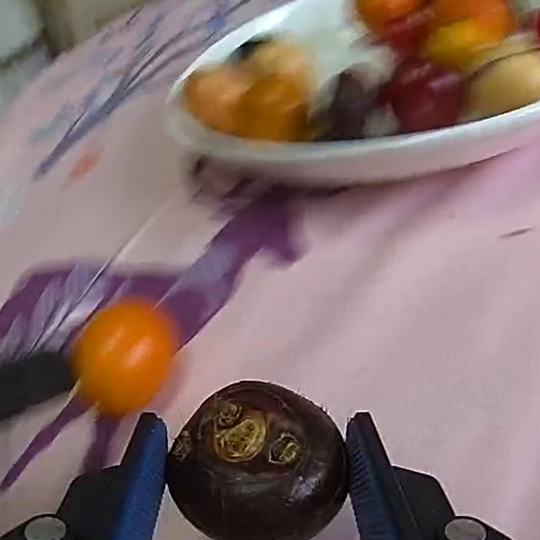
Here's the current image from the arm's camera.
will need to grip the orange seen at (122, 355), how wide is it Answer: 33 mm
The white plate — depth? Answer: 360 mm
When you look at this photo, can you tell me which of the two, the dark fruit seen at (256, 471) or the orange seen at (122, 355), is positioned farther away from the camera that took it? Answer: The orange
